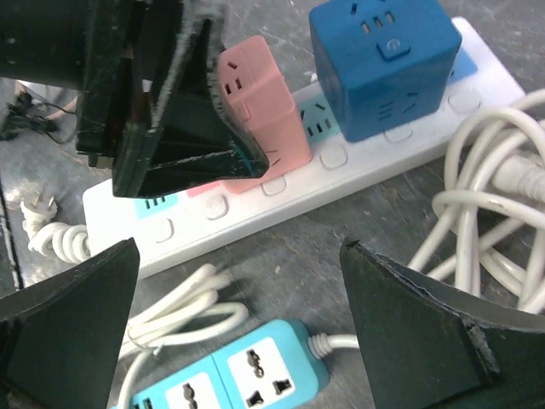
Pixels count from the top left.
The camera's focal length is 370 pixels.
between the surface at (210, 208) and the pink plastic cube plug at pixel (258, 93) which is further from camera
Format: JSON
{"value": "surface at (210, 208)"}
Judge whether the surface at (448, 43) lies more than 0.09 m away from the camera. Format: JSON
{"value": true}
